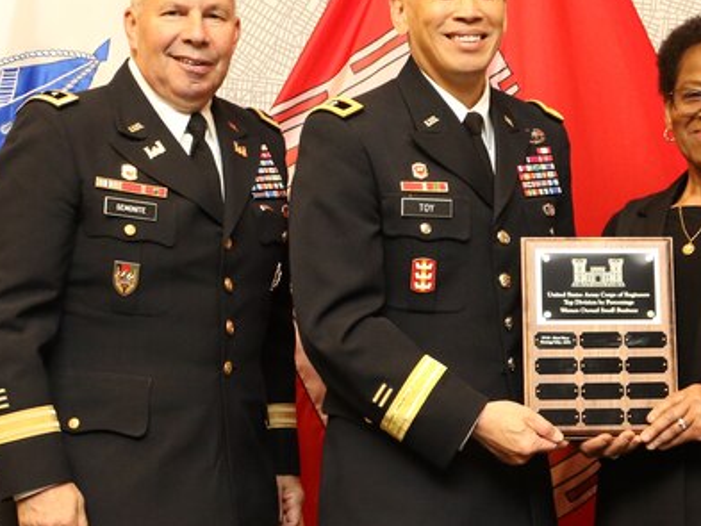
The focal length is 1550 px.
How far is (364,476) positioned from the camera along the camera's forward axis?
2374 millimetres

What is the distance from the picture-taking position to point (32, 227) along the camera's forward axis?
237 cm

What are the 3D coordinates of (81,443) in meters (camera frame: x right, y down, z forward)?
(-0.40, 0.27, 2.38)

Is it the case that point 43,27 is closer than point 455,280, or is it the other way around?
point 455,280

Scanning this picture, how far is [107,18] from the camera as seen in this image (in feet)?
10.1

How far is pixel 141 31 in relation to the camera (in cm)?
251

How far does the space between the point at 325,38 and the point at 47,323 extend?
102 cm

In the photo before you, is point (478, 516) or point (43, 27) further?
point (43, 27)

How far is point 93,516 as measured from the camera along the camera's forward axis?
236 cm

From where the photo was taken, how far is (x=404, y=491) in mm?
2354

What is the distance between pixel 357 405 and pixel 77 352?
0.43 m

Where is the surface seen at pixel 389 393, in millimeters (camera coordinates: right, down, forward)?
(59, 193, 2303)

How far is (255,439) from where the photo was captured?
8.20 feet

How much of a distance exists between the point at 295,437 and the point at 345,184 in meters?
0.51

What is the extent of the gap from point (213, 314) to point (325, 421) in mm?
376

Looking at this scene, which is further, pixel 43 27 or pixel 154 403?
pixel 43 27

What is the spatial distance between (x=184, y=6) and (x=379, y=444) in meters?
0.74

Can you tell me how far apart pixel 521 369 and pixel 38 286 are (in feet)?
2.42

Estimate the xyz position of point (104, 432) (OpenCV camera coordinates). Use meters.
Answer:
(-0.36, 0.25, 2.38)

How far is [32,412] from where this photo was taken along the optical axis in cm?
231

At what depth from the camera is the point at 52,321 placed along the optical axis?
7.77 ft
